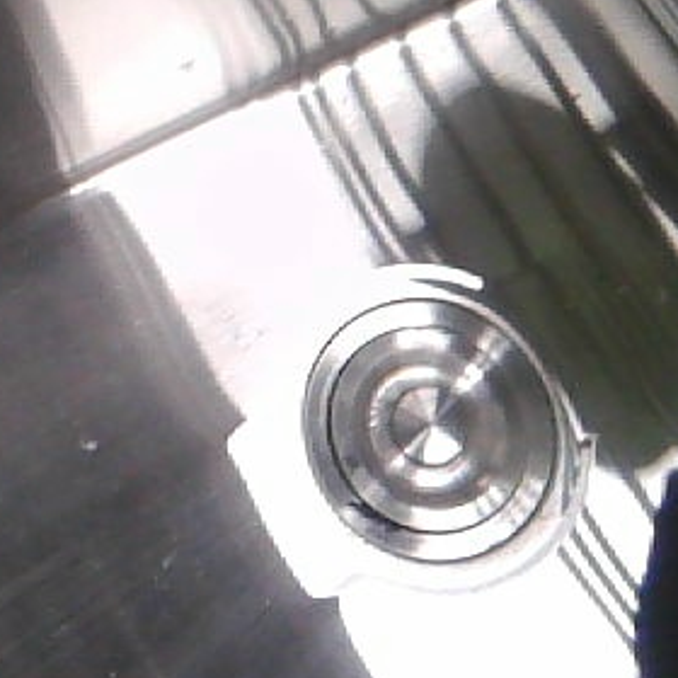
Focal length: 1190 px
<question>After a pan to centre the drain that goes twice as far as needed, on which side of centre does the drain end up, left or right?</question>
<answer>left</answer>
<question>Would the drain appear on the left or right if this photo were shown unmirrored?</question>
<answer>right</answer>
